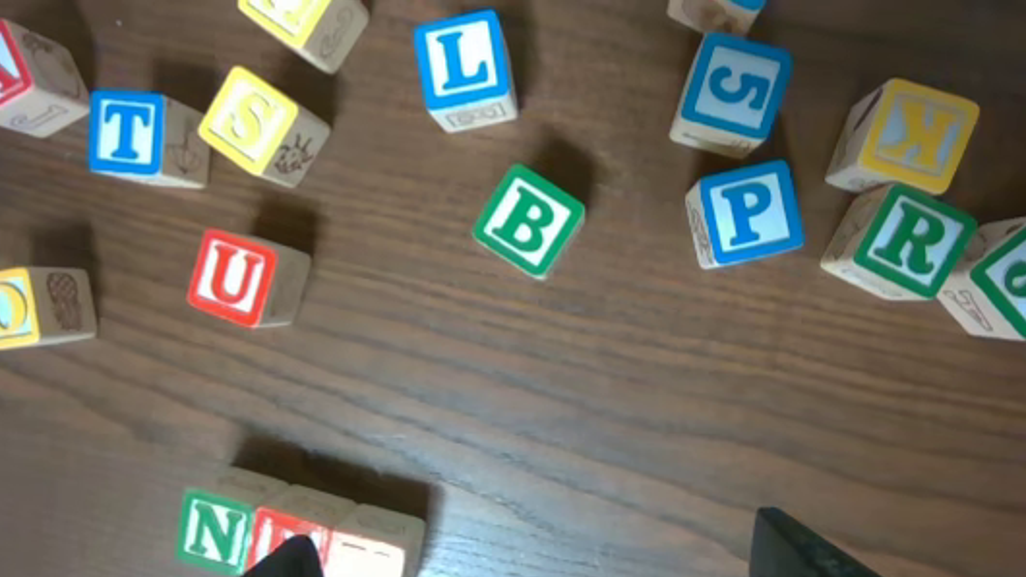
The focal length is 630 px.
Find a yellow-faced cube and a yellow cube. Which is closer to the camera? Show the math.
Yellow-faced cube: pixel (912, 122), depth ≈ 20.2 cm
Yellow cube: pixel (22, 316), depth ≈ 24.5 cm
Compare the depths: 20.2 < 24.5
Closer to the camera: yellow-faced cube
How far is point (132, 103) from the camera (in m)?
0.233
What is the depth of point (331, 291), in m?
0.260
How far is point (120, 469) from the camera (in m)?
0.278
